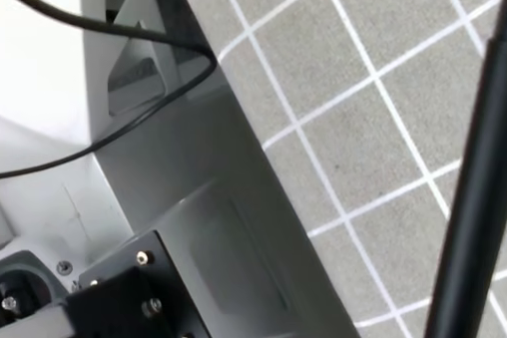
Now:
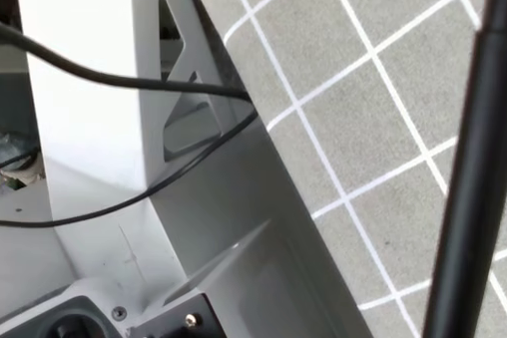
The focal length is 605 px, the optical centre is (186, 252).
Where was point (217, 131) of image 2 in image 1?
[163, 90]
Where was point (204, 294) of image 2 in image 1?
[155, 231]
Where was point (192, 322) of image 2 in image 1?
[143, 260]
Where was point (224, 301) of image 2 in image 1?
[175, 240]
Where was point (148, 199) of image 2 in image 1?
[92, 155]
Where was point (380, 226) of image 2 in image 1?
[332, 149]
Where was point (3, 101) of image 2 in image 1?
out of view
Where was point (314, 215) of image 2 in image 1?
[267, 143]
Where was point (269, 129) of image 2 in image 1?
[222, 56]
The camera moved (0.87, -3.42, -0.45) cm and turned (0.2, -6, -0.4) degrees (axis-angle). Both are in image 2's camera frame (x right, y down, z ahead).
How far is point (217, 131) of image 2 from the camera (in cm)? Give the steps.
Same point in image 1: (163, 90)
Lens distortion: small
With the camera's turn undone = (163, 90) rotated by (-0.2, 6, 0.4) degrees = (228, 92)
Disparity in y = 92 - 131 = -39 px
Pixels from centre = 92 - 252 = -160 px
Depth = (focal length * move down - pixels from centre * move ahead) / disparity = (605 * (-3.42) - (-160) * (-0.45)) / (-39) = (-2069.1 - 72) / (-39) = -2141.1 / (-39) = 54.9 cm
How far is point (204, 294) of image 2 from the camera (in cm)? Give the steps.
Same point in image 1: (155, 231)
Lens distortion: small
With the camera's turn undone = (155, 231) rotated by (-0.2, 6, 0.4) degrees = (219, 233)
Disparity in y = 233 - 294 = -61 px
Pixels from centre = 233 - 252 = -19 px
Depth = (focal length * move down - pixels from centre * move ahead) / disparity = (605 * (-3.42) - (-19) * (-0.45)) / (-61) = (-2069.1 - 8.55) / (-61) = -2077.65 / (-61) = 34.1 cm
